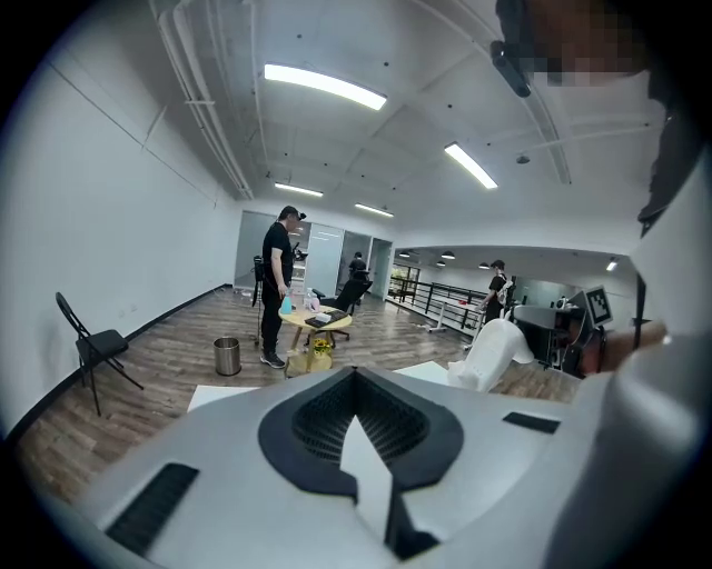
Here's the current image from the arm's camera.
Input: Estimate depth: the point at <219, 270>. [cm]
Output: 381.8 cm
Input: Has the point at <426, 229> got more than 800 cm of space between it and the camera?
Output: No
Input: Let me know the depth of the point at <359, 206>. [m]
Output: 4.363 m
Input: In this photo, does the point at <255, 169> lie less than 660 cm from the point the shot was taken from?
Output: Yes
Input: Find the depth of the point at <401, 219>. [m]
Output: 6.049 m
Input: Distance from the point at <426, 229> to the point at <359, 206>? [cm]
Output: 210.4 cm
